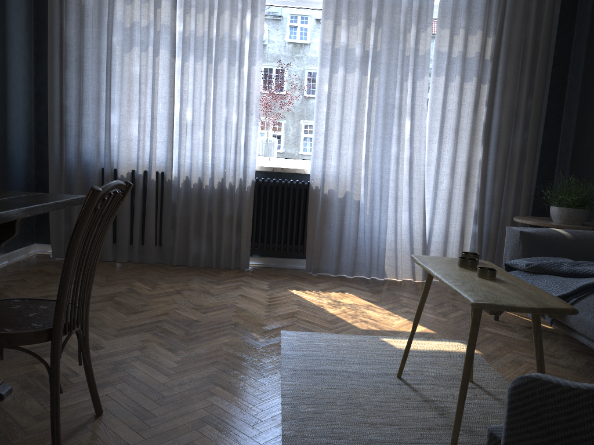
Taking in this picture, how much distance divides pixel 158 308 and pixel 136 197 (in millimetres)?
1350

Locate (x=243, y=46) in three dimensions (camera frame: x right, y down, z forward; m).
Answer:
(-0.40, -1.39, 3.86)

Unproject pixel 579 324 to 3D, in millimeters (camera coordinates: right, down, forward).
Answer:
(1238, 413, 2257)

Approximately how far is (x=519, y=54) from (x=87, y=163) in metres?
3.45

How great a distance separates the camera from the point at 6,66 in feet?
12.0

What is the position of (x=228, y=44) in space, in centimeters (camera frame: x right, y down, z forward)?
(-52, -141, 391)

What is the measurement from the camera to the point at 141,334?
255cm

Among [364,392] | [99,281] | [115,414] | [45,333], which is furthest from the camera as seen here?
[99,281]

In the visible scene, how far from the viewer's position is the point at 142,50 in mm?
3895

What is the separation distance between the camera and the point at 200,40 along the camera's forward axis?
3.86 meters

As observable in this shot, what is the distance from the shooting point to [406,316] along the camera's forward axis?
316 centimetres

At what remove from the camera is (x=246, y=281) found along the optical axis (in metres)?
3.76

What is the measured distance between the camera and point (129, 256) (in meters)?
4.14

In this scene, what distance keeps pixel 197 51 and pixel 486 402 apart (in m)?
3.11

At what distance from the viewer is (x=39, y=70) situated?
4.05 m

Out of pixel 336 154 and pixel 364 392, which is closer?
pixel 364 392

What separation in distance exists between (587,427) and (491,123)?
11.7 ft

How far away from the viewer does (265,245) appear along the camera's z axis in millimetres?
4159

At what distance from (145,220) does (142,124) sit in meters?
0.74

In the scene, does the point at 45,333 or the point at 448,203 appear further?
the point at 448,203

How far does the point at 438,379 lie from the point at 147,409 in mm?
1219

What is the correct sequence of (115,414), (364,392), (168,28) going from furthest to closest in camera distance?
(168,28), (364,392), (115,414)
